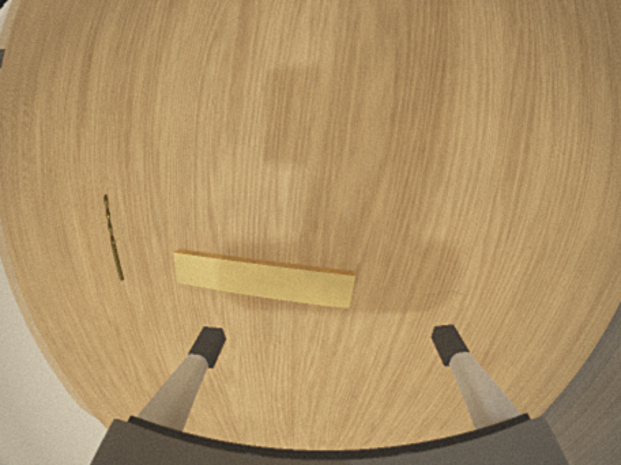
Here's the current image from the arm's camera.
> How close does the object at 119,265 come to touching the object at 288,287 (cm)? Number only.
5.7
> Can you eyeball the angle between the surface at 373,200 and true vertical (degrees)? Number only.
90
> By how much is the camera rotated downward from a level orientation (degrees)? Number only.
71
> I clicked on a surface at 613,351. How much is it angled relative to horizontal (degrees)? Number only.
90
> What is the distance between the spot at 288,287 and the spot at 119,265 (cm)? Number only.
12.7
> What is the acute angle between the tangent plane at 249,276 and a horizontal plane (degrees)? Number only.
0
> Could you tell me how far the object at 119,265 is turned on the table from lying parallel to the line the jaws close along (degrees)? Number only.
85
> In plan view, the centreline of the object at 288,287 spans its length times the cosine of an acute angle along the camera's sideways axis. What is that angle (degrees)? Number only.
5
